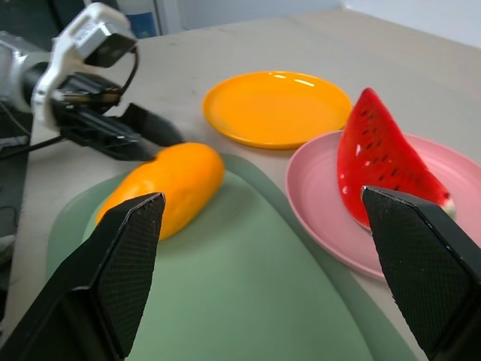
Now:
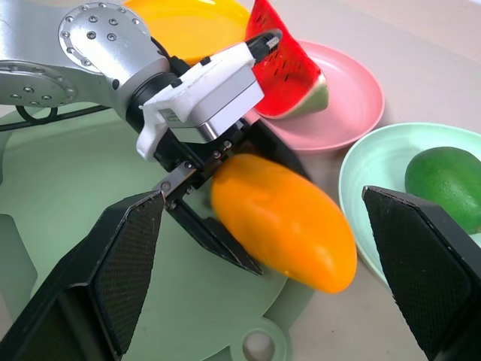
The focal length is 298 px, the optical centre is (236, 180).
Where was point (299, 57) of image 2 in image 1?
[417, 169]
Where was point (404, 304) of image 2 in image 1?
on the gripper
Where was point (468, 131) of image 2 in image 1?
out of view
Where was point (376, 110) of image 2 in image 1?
out of view
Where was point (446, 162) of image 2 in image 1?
out of view
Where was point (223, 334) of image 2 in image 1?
out of view
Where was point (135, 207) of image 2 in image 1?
on the gripper
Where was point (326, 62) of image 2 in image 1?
[441, 163]
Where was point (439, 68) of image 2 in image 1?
out of view
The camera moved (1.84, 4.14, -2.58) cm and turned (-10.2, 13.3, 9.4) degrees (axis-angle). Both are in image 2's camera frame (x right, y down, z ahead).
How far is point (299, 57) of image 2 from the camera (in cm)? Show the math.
Same point in image 1: (417, 169)
Lens distortion: small
Without the rotation = (417, 169) rotated by (10.2, -13.3, -9.4) degrees = (329, 97)
Parallax in y = 97 - 57 = 40 px
Pixels from centre = 97 - 180 = -83 px
Depth = (focal length * move down - pixels from centre * move ahead) / parallax = (298 * 4.14 - (-83) * (-2.58)) / 40 = (1233.72 - 214.14) / 40 = 1019.58 / 40 = 25.5 cm
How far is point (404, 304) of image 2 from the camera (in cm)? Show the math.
Same point in image 1: it moves with the camera, so can't triangulate
Estimated depth: about 7.7 cm
